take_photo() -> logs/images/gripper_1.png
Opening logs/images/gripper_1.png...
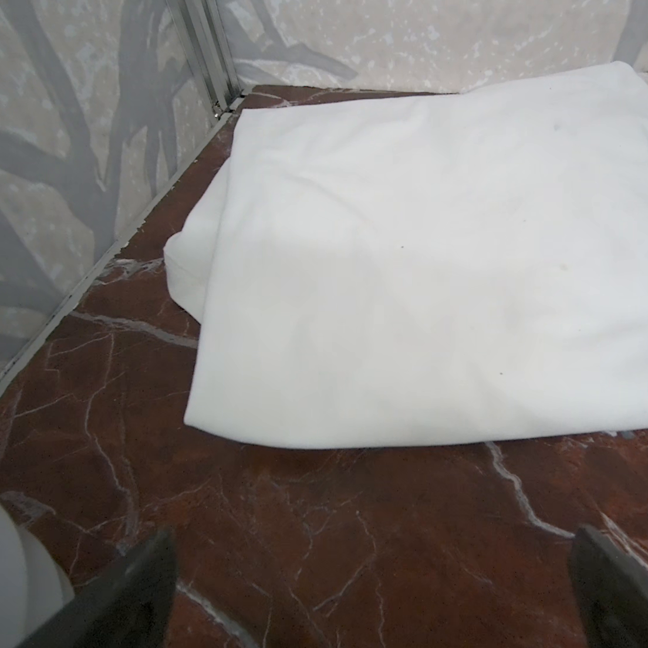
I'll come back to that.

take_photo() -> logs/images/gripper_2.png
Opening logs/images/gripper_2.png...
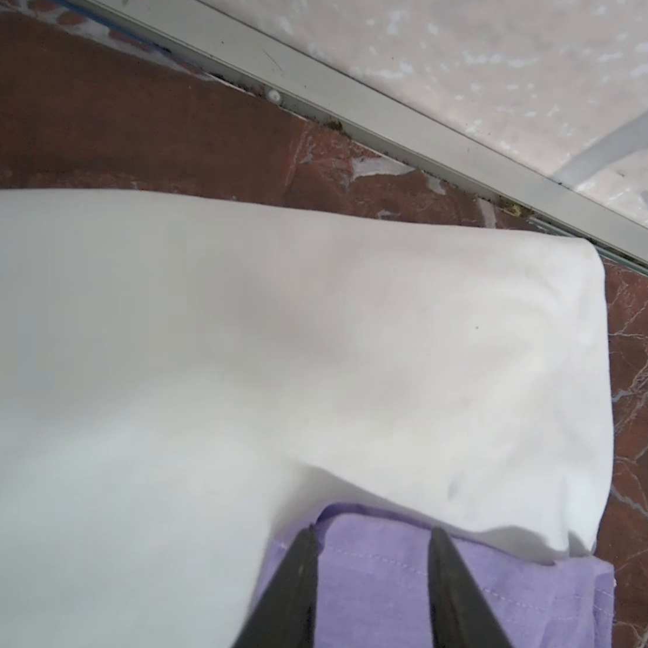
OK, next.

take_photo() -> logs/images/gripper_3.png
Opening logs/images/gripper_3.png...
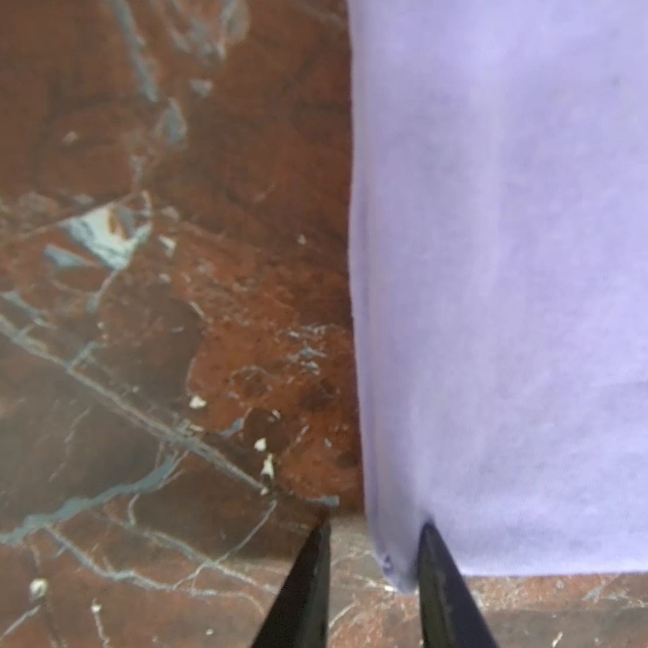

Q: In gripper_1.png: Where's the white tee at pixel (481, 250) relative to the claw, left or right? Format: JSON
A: {"estimate": "right"}
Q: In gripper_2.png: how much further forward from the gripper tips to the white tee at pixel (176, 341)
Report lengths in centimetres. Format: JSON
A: {"estimate_cm": 5.0}
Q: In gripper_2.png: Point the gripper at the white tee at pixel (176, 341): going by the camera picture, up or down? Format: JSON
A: {"estimate": "up"}
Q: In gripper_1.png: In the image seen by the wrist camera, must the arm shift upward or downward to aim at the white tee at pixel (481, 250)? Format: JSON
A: {"estimate": "up"}
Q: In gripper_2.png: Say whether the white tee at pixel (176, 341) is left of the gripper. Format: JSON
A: {"estimate": true}
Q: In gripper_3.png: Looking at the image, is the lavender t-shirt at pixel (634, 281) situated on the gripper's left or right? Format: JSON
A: {"estimate": "right"}
